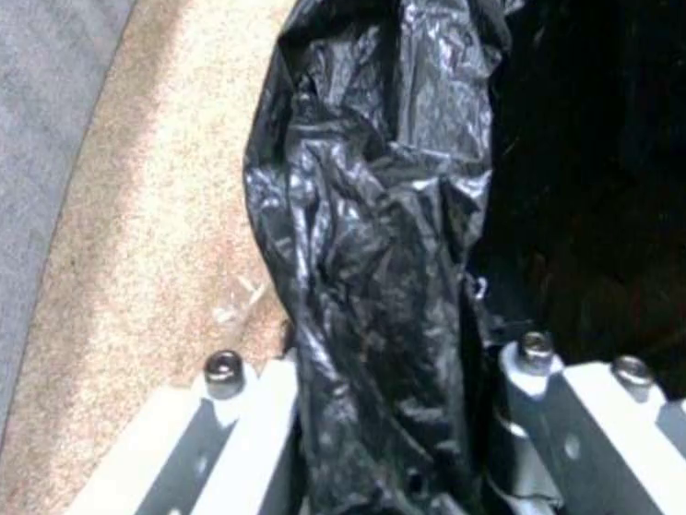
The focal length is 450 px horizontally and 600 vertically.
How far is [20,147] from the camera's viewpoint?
374 mm

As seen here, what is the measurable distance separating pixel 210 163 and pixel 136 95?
96mm

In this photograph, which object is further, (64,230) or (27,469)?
(64,230)

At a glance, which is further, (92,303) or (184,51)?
(184,51)

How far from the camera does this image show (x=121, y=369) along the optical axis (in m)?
0.35

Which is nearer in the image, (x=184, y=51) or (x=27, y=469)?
(x=27, y=469)

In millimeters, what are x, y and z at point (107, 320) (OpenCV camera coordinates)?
(-182, 37, 357)

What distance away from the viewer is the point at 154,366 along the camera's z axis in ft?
1.13

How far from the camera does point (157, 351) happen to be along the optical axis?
0.35m

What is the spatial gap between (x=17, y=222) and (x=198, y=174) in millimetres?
138

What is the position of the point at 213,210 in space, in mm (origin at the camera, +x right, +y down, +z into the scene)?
(-105, -29, 373)

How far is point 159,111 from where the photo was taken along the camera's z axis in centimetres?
40.4

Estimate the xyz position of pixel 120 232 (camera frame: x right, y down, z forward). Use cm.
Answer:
(-18.2, -1.6, 37.6)

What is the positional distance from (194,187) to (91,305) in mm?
104

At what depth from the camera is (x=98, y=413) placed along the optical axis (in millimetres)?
338

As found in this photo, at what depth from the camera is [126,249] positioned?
37.1 centimetres

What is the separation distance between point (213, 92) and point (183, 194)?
76 millimetres

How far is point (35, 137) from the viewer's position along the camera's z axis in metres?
0.39

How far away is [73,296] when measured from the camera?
0.36 metres

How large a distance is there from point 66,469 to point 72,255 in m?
0.12

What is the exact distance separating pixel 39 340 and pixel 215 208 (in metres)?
0.15
